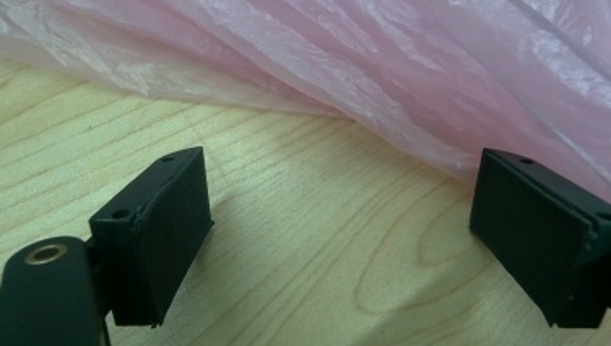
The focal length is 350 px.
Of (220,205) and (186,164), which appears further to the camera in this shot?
(220,205)

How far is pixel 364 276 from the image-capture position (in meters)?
0.099

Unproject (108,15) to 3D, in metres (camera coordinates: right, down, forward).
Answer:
(-0.072, -0.058, 0.128)

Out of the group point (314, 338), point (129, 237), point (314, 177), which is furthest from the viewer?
point (314, 177)

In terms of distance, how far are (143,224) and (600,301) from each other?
84 millimetres

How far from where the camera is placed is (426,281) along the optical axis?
99 millimetres

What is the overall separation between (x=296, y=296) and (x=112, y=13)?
0.389 ft

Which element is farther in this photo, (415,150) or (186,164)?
(415,150)

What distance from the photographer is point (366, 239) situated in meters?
0.107

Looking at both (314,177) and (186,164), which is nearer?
(186,164)

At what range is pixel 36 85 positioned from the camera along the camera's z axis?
5.13 inches

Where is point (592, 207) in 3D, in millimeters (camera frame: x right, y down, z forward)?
(53, 6, 63)

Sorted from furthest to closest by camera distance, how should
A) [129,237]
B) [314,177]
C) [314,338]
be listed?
1. [314,177]
2. [314,338]
3. [129,237]

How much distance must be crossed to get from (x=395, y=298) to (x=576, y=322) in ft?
0.135

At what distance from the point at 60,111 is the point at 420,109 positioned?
127 millimetres

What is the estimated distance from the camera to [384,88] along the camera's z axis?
12.4 cm

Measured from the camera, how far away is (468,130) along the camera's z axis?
120 millimetres

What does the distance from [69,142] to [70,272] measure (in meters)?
0.081

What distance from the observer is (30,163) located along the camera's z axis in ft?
0.378

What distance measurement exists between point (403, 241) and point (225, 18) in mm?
96

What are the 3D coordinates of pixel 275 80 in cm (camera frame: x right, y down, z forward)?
(-1.1, -3.4, 12.9)

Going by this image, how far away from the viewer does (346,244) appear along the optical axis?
0.107 meters

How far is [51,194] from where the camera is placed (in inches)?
4.41
